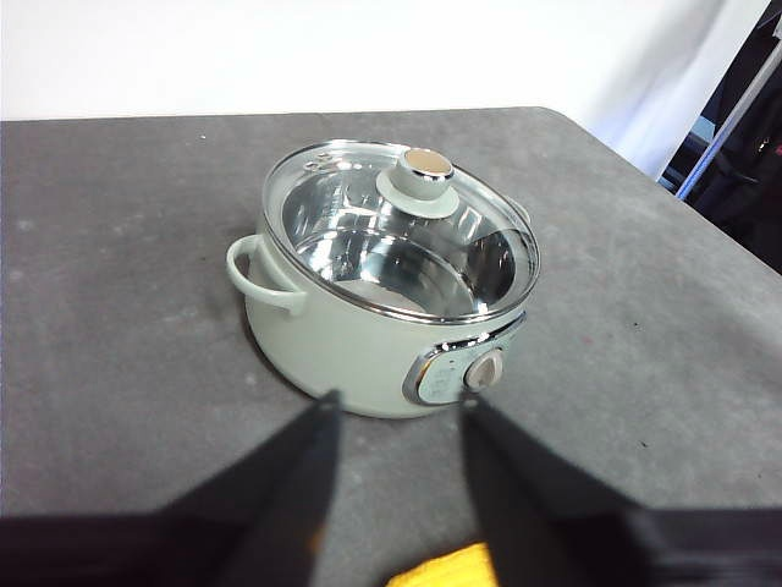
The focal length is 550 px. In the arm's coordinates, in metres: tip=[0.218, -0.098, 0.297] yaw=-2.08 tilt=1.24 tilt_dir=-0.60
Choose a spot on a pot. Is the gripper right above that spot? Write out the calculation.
Pot: pixel (368, 343)
Where the gripper would land: below the image
Error right in the image ~ 0.021 m
Error up in the image ~ 0.197 m
Image right, in the arm's axes = (cos(yaw), sin(yaw)) = (cos(-2.08), sin(-2.08)) = (-0.487, -0.873)
Image up, in the arm's axes = (-sin(yaw), cos(yaw)) = (0.873, -0.487)
Move = error right * image right + error up * image up = 0.021 * (-0.487, -0.873) + 0.197 * (0.873, -0.487) = (0.162, -0.114) m
Target = tip + move = (0.218, -0.098) + (0.162, -0.114) = (0.380, -0.212) m
Length of the move = sqrt(0.162**2 + (-0.114)**2) = 0.198 m
Lined up (within 0.02 m)? 0.198 >= 0.02, so no
